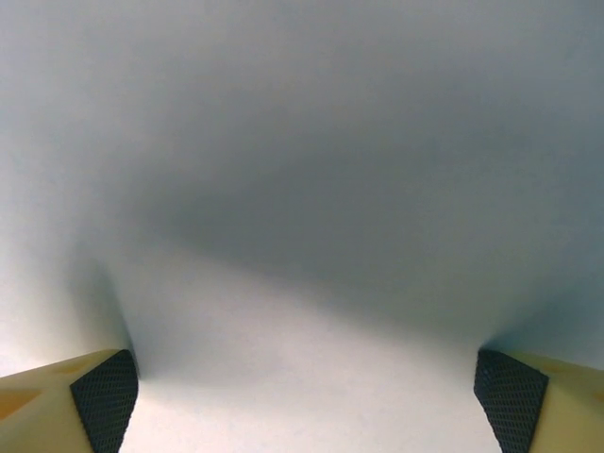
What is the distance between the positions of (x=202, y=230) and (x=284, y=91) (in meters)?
0.034

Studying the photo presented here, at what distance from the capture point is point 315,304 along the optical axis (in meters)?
0.087

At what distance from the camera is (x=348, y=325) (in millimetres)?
89

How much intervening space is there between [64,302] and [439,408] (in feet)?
0.328

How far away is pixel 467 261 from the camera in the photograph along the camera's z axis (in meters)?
0.081

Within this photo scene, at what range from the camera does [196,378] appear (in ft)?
0.320

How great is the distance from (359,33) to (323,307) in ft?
0.188

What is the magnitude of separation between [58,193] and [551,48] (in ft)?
0.323

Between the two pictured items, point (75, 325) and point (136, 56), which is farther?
point (75, 325)

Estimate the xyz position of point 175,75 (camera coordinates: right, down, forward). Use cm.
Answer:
(-2.3, -2.8, 6.7)

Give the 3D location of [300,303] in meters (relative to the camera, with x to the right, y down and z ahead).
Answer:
(-0.001, 0.017, 0.087)

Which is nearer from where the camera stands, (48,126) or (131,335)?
(48,126)

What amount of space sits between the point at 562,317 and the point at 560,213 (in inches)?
1.08

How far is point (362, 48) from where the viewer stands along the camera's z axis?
6.4 cm

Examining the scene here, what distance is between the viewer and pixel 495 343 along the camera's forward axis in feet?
0.294

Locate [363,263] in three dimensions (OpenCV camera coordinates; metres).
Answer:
(0.013, 0.007, 0.082)

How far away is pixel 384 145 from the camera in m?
0.071

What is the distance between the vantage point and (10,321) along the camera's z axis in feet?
0.301

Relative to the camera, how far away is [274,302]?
0.284 feet

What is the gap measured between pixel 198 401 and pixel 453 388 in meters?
0.069

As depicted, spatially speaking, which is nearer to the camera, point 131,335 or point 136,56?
point 136,56
